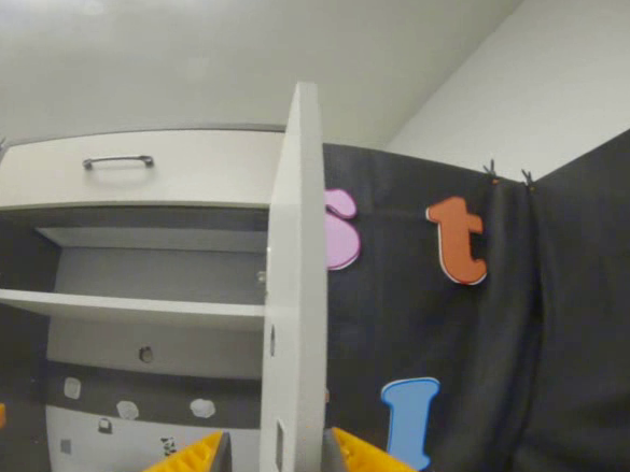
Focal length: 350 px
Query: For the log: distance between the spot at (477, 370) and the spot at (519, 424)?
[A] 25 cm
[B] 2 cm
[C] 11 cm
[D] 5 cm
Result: [A]
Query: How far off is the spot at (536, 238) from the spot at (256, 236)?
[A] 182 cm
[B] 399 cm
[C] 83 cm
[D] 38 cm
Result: [C]
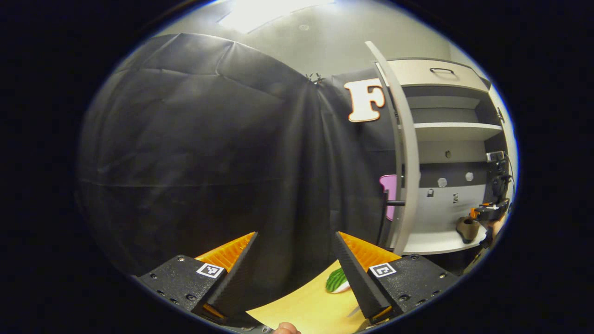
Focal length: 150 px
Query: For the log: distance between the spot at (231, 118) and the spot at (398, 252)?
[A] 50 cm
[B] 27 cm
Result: [A]
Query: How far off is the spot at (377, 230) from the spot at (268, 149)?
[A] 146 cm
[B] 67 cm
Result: [B]
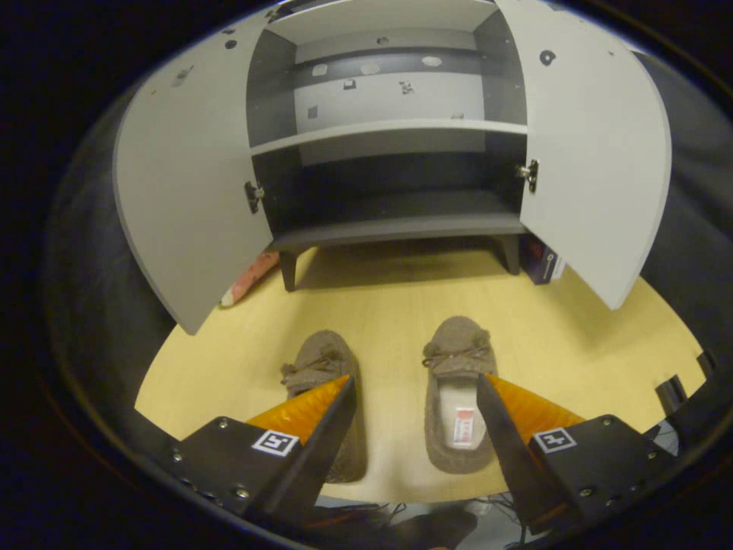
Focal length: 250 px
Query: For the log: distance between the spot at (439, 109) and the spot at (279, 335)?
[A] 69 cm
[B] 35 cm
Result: [A]
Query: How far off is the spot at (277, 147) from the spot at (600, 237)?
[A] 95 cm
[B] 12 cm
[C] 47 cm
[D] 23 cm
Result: [C]
